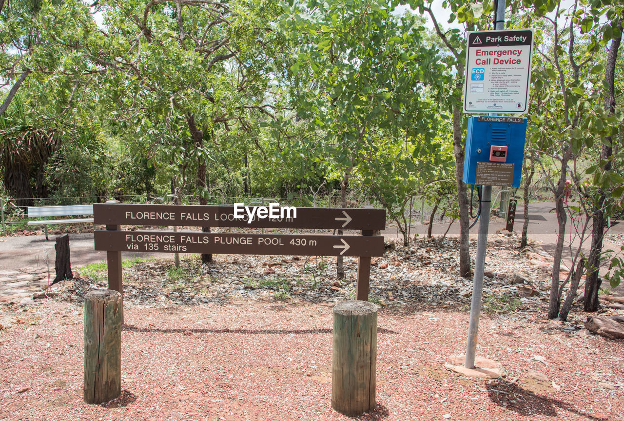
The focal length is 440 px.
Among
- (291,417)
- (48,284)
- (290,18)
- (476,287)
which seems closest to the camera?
(291,417)

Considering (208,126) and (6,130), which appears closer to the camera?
(208,126)

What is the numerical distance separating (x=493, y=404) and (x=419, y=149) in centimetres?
368

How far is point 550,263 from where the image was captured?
9047mm

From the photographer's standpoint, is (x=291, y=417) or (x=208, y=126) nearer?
(x=291, y=417)

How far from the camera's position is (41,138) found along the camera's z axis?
1424cm

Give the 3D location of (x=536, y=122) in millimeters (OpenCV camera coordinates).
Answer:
(2240, -881, 4371)

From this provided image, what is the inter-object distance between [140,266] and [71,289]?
2.09 metres

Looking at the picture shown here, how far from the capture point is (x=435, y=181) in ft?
32.9

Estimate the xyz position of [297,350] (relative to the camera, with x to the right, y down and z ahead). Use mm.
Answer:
(-135, 1314, 4098)

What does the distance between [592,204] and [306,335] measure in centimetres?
369

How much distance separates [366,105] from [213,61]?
3.91 metres

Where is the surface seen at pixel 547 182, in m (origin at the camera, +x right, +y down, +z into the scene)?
(2.87, -0.35, 5.35)

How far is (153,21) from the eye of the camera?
7363 mm

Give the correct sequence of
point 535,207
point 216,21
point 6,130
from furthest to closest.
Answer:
point 535,207, point 6,130, point 216,21

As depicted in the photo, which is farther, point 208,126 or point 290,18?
point 208,126

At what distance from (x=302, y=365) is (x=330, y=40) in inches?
143

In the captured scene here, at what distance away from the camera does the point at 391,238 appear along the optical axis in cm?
1158

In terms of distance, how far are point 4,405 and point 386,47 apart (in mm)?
5056

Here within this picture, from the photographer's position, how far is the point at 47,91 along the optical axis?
653 cm

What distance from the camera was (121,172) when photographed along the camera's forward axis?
16.6 m

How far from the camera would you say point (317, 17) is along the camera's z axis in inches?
205

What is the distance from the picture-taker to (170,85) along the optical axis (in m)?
6.20
